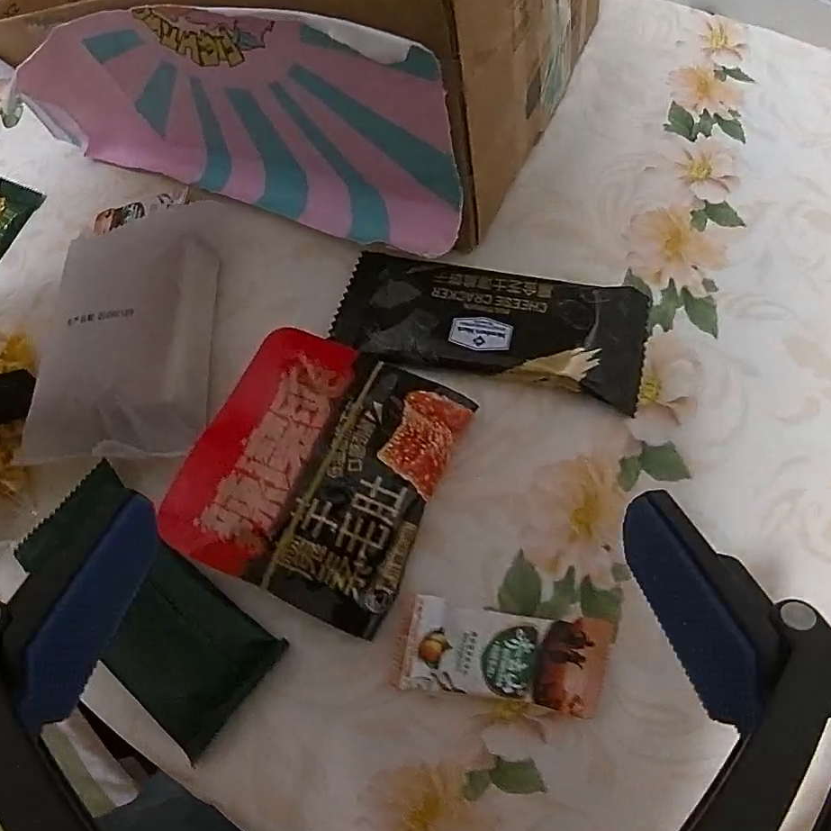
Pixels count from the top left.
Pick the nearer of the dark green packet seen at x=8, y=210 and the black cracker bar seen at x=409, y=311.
the black cracker bar
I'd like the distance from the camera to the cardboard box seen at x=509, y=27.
13.2 cm
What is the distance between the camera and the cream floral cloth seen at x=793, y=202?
17.0 cm
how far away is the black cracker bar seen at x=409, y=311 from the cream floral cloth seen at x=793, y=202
16.0 cm
